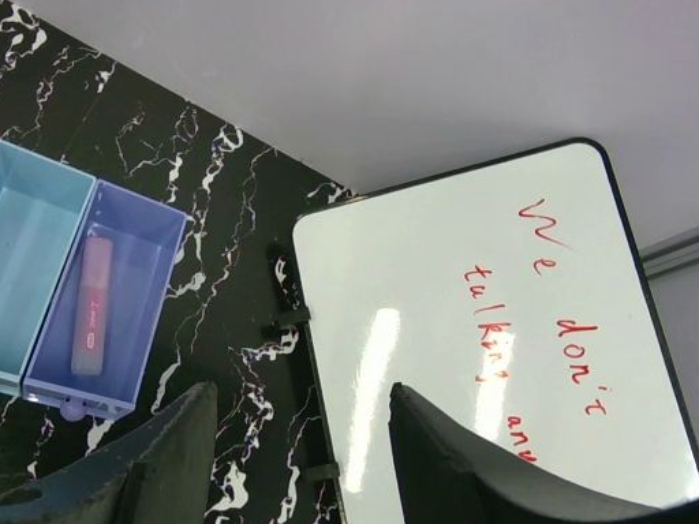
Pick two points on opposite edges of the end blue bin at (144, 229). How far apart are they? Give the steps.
Physical size: about 18.1 cm
Edges: (70, 418), (151, 200)
Size in pixels = sqrt((151 - 70)^2 + (418 - 200)^2) = 233 px
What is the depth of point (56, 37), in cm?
50.9
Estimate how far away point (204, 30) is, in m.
0.47
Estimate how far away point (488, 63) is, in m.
0.43
